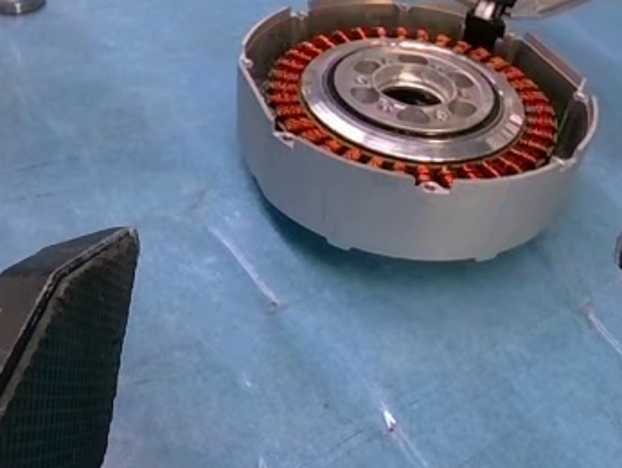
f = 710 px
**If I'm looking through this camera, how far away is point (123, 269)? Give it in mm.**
96 millimeters

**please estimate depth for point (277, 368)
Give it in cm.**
16.0 centimeters

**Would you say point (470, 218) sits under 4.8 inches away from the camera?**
No

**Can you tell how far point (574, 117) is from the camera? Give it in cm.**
19.4 centimeters

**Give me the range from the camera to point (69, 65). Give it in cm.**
24.5 centimeters

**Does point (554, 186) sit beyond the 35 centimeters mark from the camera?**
No

